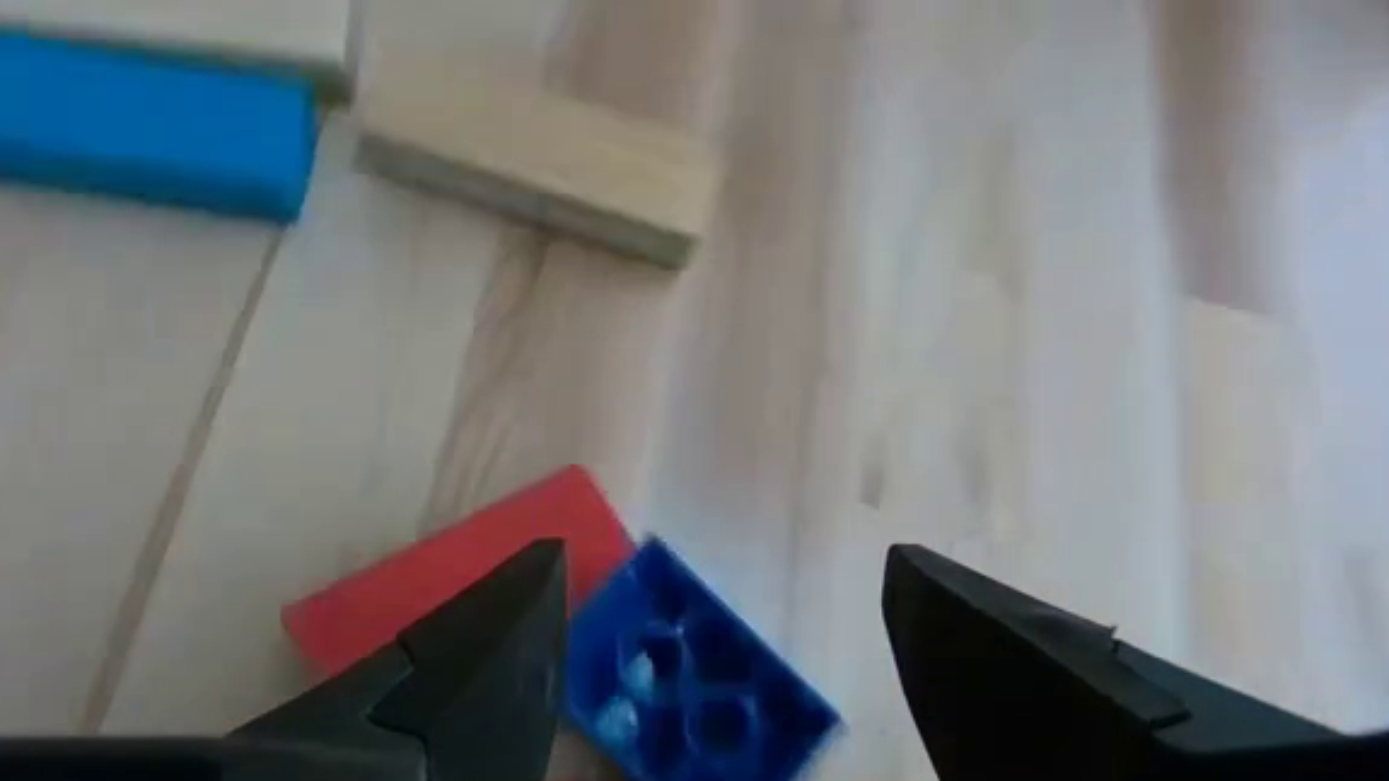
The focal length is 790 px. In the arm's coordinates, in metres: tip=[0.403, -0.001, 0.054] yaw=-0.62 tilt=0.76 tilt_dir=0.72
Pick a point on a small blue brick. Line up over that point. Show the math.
Small blue brick: at (696, 697)
Spot straight below the gripper: (683, 609)
Error right in the image ≈ 0.002 m
Error up in the image ≈ -0.015 m
Image right, in the arm's axes = (cos(yaw), sin(yaw)) = (cos(-0.62), sin(-0.62)) = (0.814, -0.581)
Image up, in the arm's axes = (-sin(yaw), cos(yaw)) = (0.581, 0.814)
Move = error right · image right + error up · image up = 0.002 · (0.814, -0.581) + (-0.015) · (0.581, 0.814) = (-0.007, -0.013) m
Target = tip + move = (0.403, -0.001) + (-0.007, -0.013) = (0.396, -0.014) m
Length of the move = √((-0.007)² + (-0.013)²) = 0.015 m
Already lined up (within 0.02 m)? 0.015 < 0.02, so yes
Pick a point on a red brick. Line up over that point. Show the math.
Red brick: at (431, 574)
Spot straight below the gripper: (683, 609)
Error right in the image ≈ -0.044 m
Error up in the image ≈ 0.004 m
Image right, in the arm's axes = (cos(yaw), sin(yaw)) = (cos(-0.62), sin(-0.62)) = (0.814, -0.581)
Image up, in the arm's axes = (-sin(yaw), cos(yaw)) = (0.581, 0.814)
Move = error right · image right + error up · image up = -0.044 · (0.814, -0.581) + 0.004 · (0.581, 0.814) = (-0.033, 0.029) m
Target = tip + move = (0.403, -0.001) + (-0.033, 0.029) = (0.370, 0.028) m
Length of the move = √((-0.033)² + 0.029²) = 0.044 m
Already lined up (within 0.02 m)? 0.044 ≥ 0.02, so no
